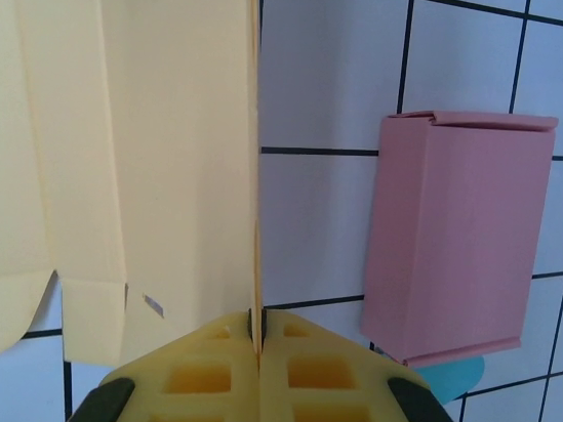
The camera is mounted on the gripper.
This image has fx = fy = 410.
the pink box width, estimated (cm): 10.9
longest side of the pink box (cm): 15.5
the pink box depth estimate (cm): 23.5
